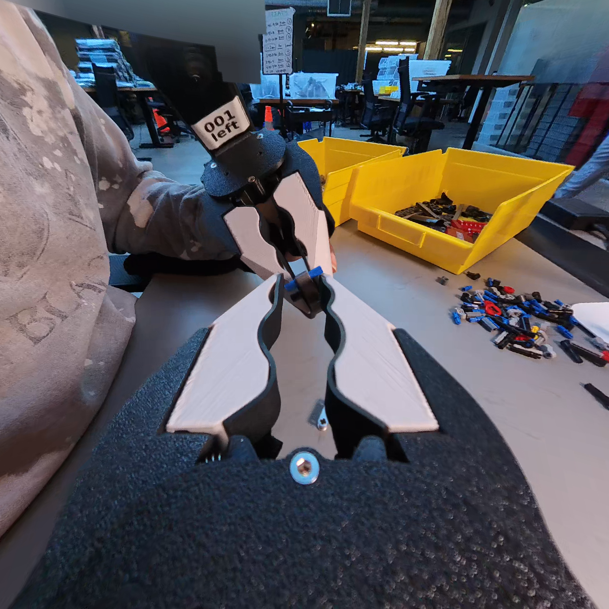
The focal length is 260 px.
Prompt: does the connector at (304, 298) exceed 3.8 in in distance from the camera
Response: Yes.

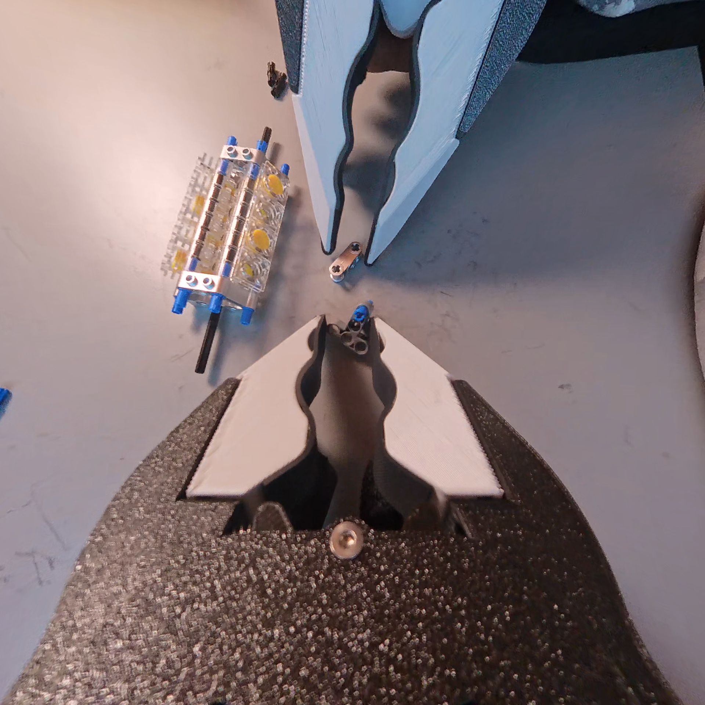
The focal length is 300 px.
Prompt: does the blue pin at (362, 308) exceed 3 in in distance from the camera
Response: Yes.

